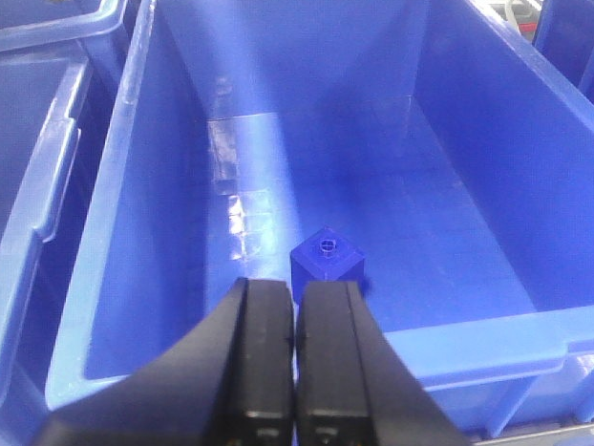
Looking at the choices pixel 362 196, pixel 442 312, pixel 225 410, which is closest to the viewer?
pixel 225 410

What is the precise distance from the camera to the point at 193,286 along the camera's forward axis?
447 millimetres

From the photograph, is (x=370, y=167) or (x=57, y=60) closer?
(x=57, y=60)

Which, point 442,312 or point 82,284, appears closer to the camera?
point 82,284

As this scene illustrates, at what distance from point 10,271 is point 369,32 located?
47.5cm

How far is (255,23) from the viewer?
1.810 feet

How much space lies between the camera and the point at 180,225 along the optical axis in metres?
0.465

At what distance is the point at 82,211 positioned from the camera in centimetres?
37.0

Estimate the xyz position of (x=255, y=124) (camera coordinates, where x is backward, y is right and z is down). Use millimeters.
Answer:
(-622, -55, -131)

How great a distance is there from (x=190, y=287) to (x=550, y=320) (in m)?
0.308

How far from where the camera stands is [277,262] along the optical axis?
462 millimetres

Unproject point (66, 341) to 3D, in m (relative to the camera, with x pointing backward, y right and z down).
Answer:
(-0.231, -0.112, 0.058)

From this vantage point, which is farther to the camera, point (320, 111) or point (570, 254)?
point (320, 111)

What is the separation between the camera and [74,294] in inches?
9.83

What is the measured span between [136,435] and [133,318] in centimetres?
26.1

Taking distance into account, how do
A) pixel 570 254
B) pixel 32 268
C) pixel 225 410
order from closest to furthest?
pixel 225 410 → pixel 32 268 → pixel 570 254

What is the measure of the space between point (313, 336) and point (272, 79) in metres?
0.552

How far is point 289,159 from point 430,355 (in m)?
0.381

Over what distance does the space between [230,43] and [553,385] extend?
0.478 meters

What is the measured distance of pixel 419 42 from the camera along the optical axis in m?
0.590

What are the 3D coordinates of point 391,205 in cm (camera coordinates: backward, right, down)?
(-50.9, 10.1, -1.9)

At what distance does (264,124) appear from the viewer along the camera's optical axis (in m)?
0.621

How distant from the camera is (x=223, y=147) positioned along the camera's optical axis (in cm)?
59.4
